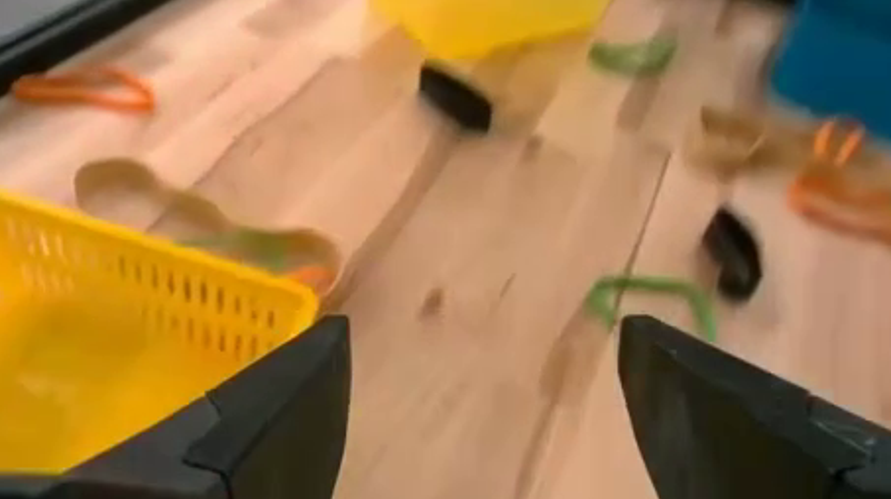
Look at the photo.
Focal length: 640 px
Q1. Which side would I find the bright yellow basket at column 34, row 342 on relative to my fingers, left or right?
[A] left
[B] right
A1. A

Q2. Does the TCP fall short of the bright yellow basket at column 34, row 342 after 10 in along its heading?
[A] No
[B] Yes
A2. A

